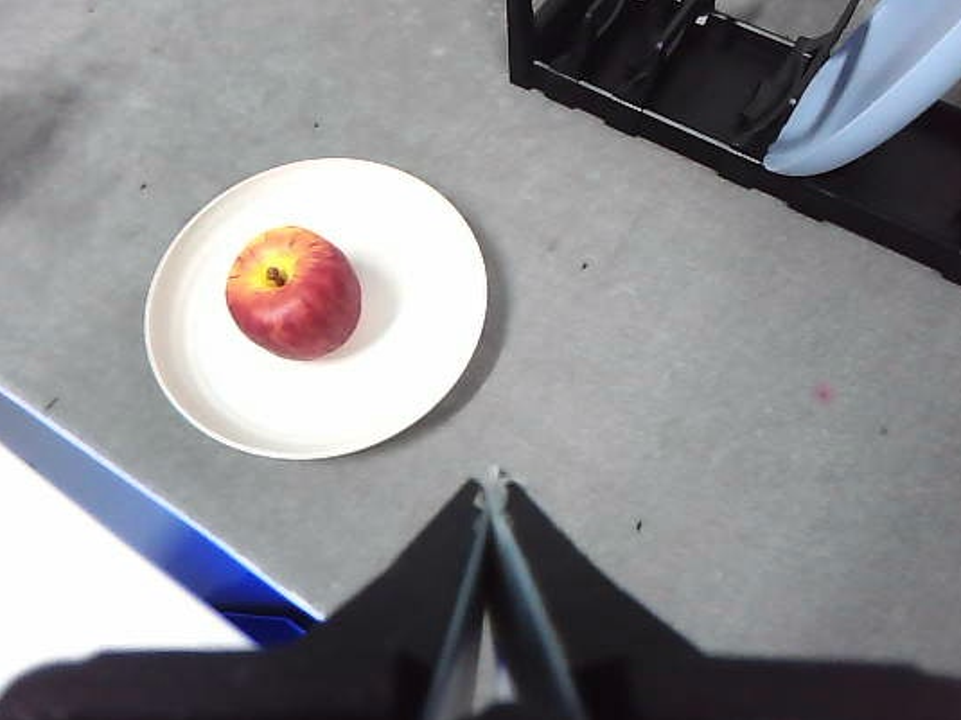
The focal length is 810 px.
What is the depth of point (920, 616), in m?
0.415
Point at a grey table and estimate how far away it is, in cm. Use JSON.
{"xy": [665, 345], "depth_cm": 48.5}
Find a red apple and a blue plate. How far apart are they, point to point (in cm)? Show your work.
Red apple: at (293, 291), depth ≈ 43.1 cm
Blue plate: at (915, 49), depth ≈ 40.0 cm
Gap across the image ≈ 33.5 cm
Depth gap = 43.1 - 40.0 = 3.1 cm
Total distance = √(gap across the image² + depth gap²) = √(33.5² + 3.1²) = 33.6 cm
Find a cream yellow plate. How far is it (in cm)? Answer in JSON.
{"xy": [406, 325], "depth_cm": 49.0}
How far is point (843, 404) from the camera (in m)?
0.465
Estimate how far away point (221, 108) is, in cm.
57.1
